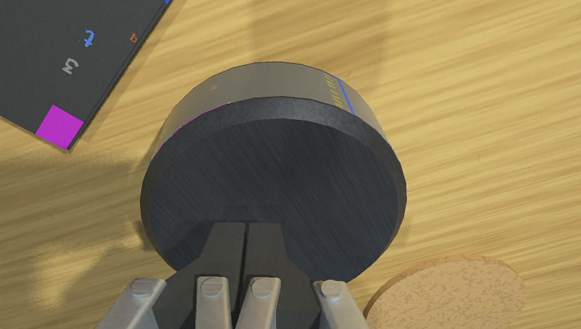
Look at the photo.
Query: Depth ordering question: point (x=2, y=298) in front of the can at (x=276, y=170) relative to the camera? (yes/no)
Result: No.
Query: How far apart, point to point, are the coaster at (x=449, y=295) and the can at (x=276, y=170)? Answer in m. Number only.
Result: 0.141
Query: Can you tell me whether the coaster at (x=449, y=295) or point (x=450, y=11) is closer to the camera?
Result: point (x=450, y=11)
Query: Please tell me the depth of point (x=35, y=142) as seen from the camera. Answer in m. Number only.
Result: 0.141
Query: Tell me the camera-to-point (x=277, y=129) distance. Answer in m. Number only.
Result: 0.105
